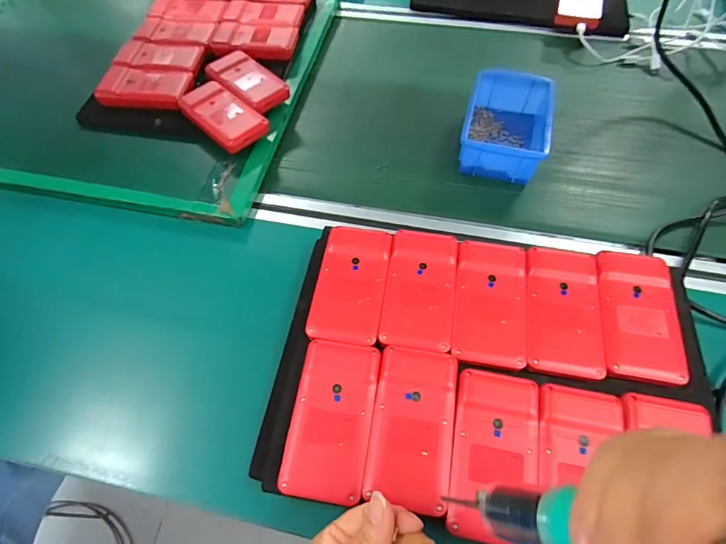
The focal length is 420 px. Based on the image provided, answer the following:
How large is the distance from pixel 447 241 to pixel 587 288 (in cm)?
13.0

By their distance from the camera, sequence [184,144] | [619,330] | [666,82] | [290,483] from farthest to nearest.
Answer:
[666,82]
[184,144]
[619,330]
[290,483]

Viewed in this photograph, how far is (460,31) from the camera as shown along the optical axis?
74.4 cm

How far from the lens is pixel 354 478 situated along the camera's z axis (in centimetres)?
30.7

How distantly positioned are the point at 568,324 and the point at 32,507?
667 millimetres

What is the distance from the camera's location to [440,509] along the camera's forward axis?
29.6 cm

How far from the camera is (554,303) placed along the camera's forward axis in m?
0.379

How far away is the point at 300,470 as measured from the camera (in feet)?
1.019

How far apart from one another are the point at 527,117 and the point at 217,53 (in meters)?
0.451

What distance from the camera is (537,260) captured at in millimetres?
402

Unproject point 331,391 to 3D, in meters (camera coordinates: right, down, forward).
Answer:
(-0.026, 0.097, 0.337)

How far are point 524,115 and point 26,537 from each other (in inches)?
33.94

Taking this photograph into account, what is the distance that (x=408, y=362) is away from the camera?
349mm

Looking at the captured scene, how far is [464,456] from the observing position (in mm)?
314

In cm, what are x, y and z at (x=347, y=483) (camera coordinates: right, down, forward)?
(-1.1, 15.5, 30.5)

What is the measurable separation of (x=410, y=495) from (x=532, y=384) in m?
0.129

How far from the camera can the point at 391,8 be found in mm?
768

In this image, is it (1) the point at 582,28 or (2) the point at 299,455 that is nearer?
(2) the point at 299,455

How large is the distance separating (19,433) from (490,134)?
27.71 inches

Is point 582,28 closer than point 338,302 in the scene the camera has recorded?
No

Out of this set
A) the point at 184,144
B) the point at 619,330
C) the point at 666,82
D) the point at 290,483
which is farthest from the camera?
the point at 666,82

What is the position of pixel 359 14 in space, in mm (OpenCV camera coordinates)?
(-7, -441, 746)

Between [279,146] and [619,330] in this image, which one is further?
[279,146]
